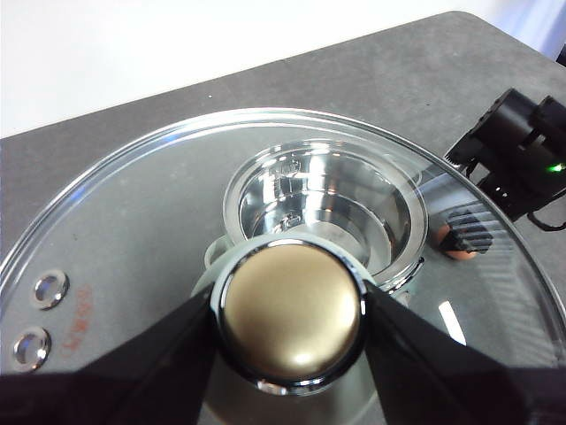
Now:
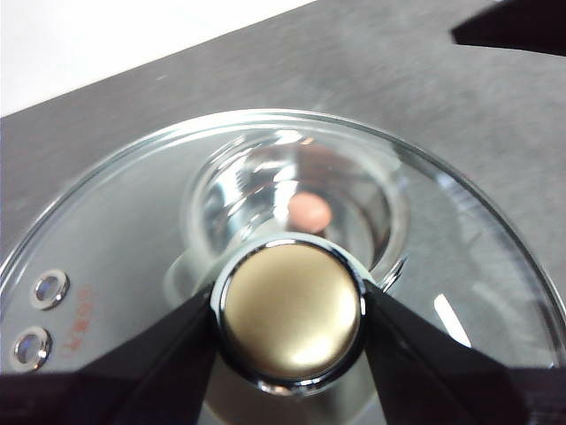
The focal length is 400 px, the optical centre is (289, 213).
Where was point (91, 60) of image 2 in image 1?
[151, 76]
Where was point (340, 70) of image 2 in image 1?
[373, 100]
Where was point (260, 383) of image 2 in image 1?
moved
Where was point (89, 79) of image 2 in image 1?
[147, 92]
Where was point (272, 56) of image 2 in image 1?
[311, 84]
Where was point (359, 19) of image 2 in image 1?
[394, 56]
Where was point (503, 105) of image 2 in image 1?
hidden
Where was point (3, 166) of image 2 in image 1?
[65, 159]
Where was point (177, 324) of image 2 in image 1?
on the gripper
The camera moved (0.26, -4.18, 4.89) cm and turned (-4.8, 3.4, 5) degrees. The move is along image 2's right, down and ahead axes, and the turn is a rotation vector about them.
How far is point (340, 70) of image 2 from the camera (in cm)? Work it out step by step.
Same point in image 1: (373, 100)
Lens distortion: small
Corrected for the turn = (373, 100) rotated by (4.8, -3.4, -5) degrees = (339, 58)
Shift in y = 58 - 70 = -12 px
Pixels from centre = 58 - 213 = -155 px
Depth = (focal length * move down - pixels from centre * move ahead) / shift = (400 * (-4.18) - (-155) * 4.89) / (-12) = (-1672 - (-757.95)) / (-12) = -914.05 / (-12) = 76.2 cm
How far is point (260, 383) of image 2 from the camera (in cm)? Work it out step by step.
Same point in image 1: it moved, so can't triangulate
Estimated depth ≈ 9.8 cm
